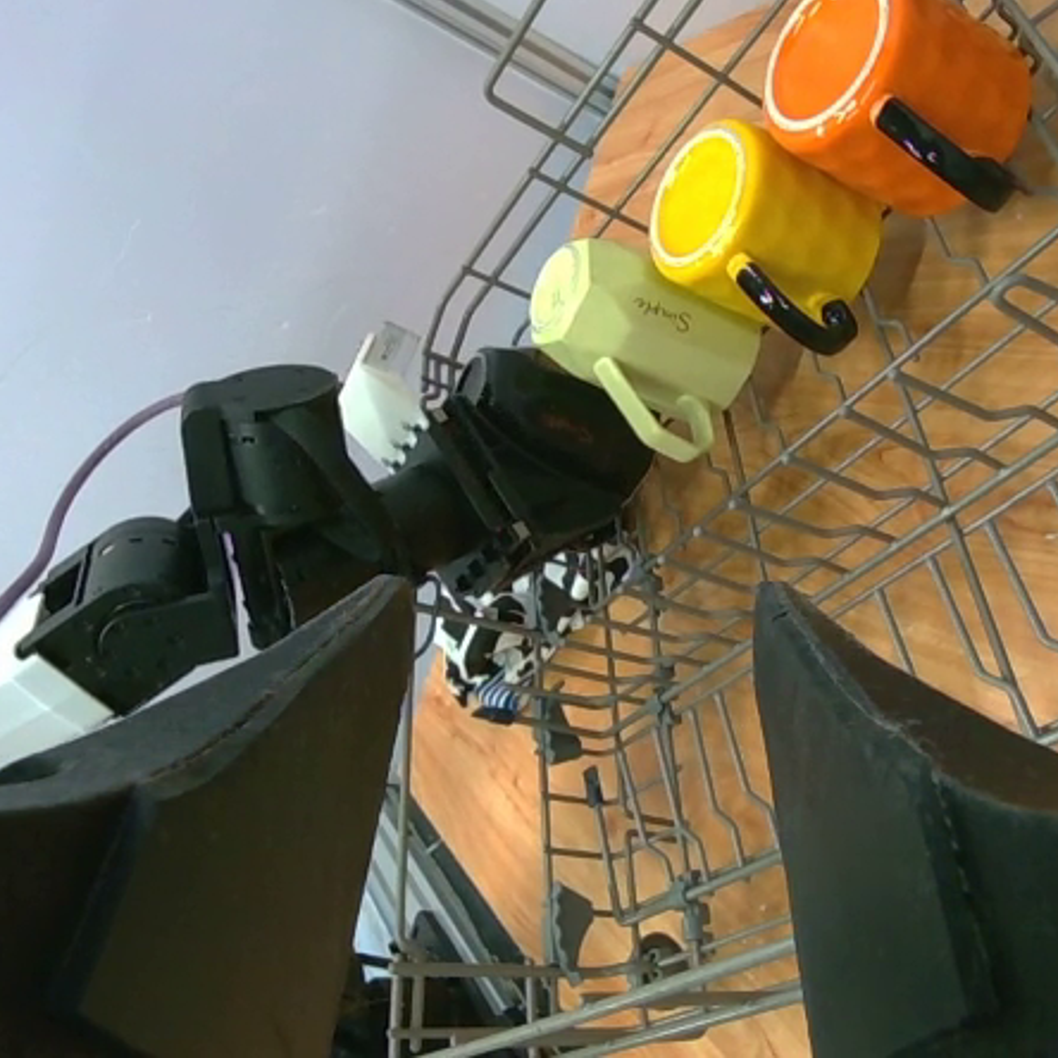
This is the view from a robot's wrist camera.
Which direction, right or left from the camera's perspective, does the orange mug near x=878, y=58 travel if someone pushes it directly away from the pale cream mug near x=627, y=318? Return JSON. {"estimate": "right"}
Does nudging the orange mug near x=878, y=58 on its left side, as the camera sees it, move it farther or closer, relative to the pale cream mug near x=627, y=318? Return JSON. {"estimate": "farther"}
